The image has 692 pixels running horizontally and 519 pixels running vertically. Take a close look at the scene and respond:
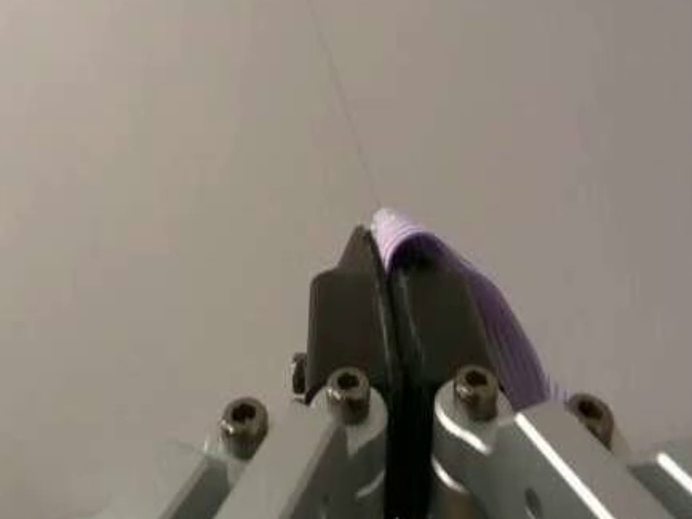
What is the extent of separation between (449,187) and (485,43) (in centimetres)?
11.8

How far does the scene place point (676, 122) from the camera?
1.477 ft

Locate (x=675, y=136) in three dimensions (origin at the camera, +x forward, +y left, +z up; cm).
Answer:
(45.4, -28.2, 7.9)

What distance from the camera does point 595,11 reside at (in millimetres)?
462

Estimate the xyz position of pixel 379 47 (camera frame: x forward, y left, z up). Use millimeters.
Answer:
(573, -36, 175)

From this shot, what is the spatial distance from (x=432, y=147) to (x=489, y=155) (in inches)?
2.48

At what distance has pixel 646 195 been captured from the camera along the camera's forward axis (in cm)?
47.7

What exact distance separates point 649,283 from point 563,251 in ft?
0.257

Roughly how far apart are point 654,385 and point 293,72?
1.532 ft

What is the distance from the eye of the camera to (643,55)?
451 millimetres

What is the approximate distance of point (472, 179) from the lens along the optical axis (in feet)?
1.834

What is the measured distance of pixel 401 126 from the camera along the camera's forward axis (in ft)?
1.917

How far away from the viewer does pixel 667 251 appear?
48.0 centimetres

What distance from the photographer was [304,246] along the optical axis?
27.41 inches

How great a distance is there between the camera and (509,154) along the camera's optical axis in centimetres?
53.2

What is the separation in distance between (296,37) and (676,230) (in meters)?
0.423

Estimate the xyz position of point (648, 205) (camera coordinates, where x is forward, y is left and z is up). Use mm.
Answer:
(478, -273, 37)

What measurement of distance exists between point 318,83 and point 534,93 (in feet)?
0.802
